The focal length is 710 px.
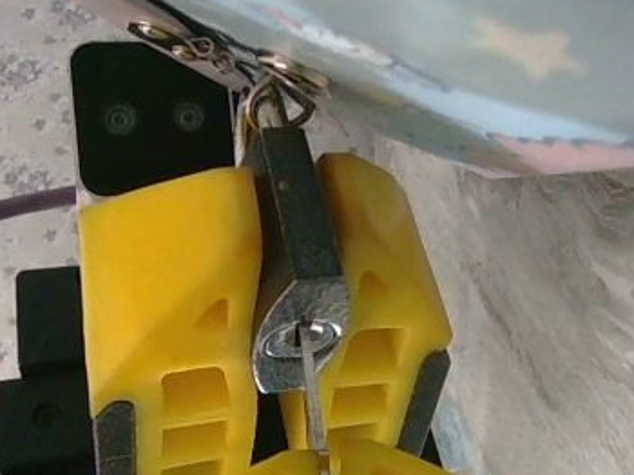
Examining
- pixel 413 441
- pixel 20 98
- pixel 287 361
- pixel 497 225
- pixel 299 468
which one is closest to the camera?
pixel 299 468

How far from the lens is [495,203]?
348 millimetres

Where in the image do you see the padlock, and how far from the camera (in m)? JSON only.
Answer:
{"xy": [288, 205], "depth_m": 0.095}

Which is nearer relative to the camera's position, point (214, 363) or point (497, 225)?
point (214, 363)

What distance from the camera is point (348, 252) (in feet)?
0.34

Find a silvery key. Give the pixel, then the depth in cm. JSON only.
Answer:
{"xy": [301, 329], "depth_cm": 9.7}

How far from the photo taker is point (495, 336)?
37.2 centimetres

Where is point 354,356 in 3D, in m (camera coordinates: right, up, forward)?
(0.006, -0.019, 0.115)

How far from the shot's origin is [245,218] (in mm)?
98

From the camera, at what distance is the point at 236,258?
0.10 meters

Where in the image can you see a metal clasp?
(212, 48)

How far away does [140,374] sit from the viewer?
99 millimetres

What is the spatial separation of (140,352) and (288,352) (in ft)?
0.07

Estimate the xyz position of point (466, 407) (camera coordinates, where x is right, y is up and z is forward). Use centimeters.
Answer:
(9.3, -10.6, 44.5)

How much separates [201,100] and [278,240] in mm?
92

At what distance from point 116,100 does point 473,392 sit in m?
0.32

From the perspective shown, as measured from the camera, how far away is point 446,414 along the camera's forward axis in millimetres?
502

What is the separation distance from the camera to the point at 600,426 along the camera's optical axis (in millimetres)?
262
